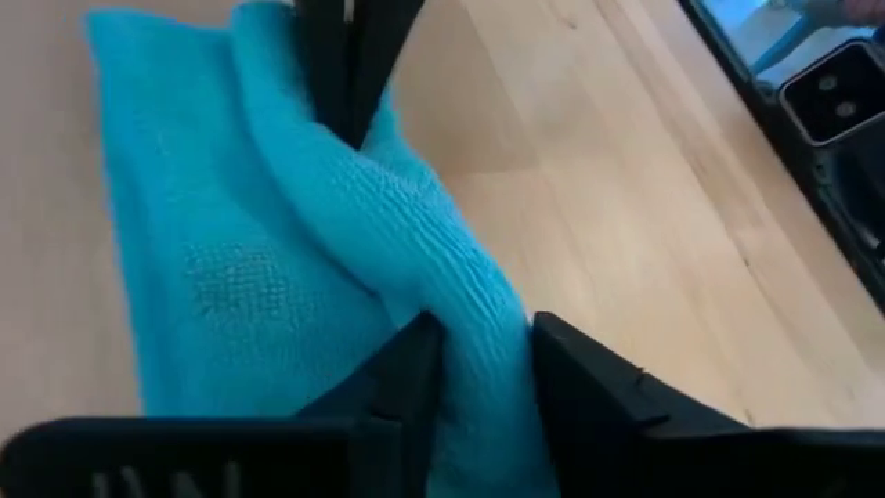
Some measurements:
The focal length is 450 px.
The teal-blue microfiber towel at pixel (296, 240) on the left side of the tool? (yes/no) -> yes
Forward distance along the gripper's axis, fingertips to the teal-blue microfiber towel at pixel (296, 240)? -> about 16 millimeters
